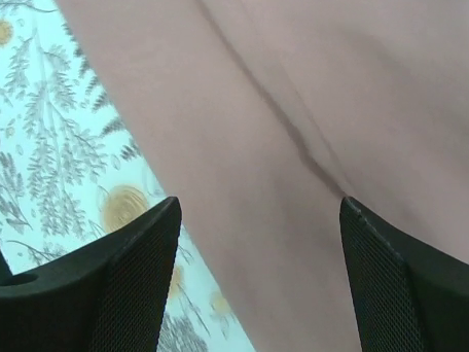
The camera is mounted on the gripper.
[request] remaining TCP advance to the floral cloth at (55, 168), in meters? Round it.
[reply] 0.09
